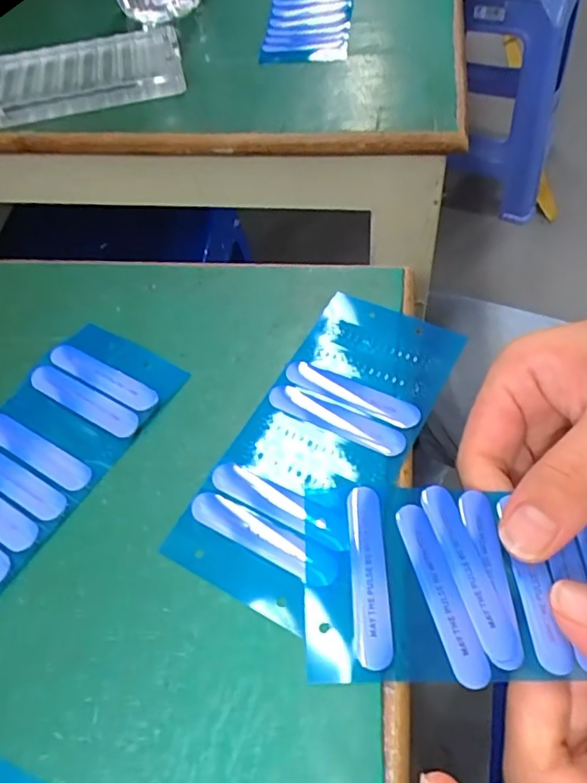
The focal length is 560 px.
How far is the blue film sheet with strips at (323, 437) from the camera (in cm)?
18.8
